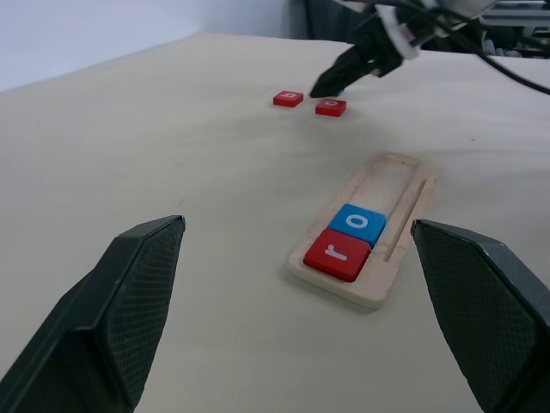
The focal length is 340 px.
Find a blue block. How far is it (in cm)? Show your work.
Position in the image: (354, 221)
Opposite edges: (338, 212), (380, 233)
Size in pixels = √((380 − 338)² + (233 − 212)²) = 47 px
Physical size ≈ 2.9 cm
Distance from the camera = focal length × physical size ÷ size in pixels = 340 × 2.9 ÷ 47 = 21.0 cm
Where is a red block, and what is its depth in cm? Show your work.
Position in the image: (337, 254)
Opposite edges: (313, 244), (362, 264)
Size in pixels = √((362 − 313)² + (264 − 244)²) = 53 px
Physical size ≈ 3.0 cm
Distance from the camera = focal length × physical size ÷ size in pixels = 340 × 3.0 ÷ 53 = 19.2 cm
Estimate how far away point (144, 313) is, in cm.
7.1
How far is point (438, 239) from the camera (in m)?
0.088
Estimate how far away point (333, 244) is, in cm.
19.4
